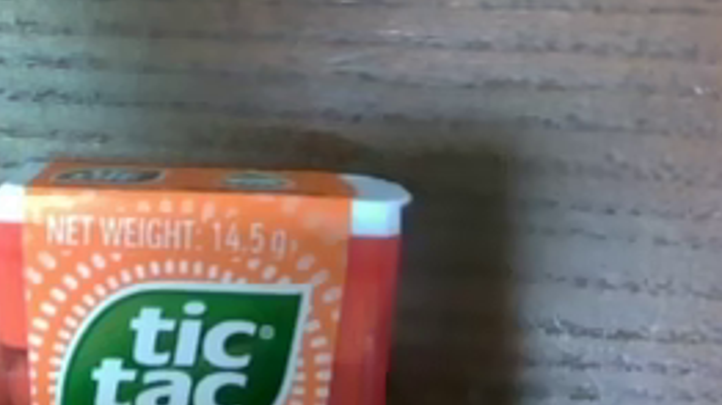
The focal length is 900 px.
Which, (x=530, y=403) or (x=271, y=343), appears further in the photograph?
(x=530, y=403)

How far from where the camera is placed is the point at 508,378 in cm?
10.6

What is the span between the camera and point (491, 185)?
10.1cm

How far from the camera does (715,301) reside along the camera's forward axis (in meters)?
0.11

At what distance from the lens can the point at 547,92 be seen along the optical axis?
0.330ft

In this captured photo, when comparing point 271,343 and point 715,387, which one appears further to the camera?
point 715,387

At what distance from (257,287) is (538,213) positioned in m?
0.04

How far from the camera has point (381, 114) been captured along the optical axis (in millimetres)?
98

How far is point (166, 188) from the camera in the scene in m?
0.08

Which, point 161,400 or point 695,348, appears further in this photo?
point 695,348

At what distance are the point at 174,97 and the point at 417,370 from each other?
4.1 centimetres

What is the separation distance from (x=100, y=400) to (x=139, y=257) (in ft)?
0.05

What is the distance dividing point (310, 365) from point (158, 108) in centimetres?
3.2

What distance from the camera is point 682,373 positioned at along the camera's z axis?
4.29 inches

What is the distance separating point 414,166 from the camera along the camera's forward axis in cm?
9.9

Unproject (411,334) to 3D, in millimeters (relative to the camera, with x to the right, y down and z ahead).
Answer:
(5, 15, 103)

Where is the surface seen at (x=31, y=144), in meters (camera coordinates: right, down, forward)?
(-0.035, -0.006, 0.091)

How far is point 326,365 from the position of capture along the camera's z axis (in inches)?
3.29

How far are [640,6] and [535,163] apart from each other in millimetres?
20

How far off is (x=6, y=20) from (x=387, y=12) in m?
0.04

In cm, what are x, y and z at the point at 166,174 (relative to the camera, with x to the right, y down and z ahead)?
(-1.9, -0.3, 8.7)
